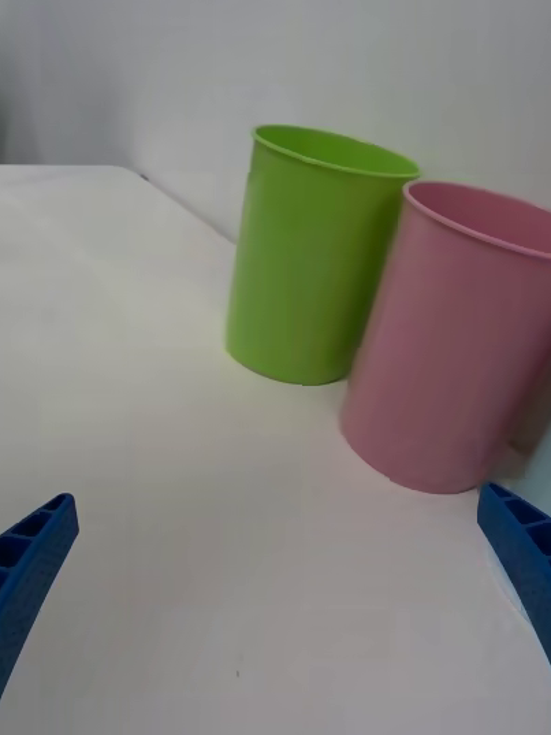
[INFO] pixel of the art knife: no art knife in this image
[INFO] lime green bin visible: yes
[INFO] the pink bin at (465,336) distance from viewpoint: 38.1 centimetres
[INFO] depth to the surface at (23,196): 82.8 centimetres
